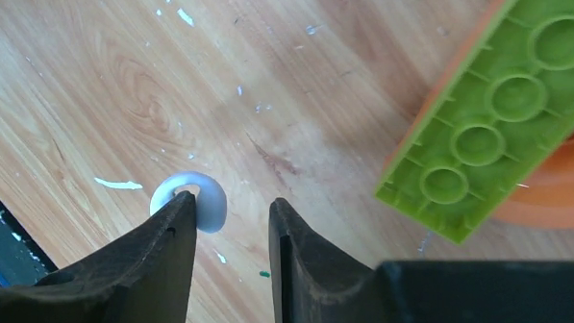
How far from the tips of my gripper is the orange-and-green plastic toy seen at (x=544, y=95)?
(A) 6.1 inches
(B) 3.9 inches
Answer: B
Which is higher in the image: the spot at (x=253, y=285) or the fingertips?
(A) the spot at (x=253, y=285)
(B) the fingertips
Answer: B
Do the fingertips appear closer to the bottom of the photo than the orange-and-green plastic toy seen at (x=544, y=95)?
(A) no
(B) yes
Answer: B
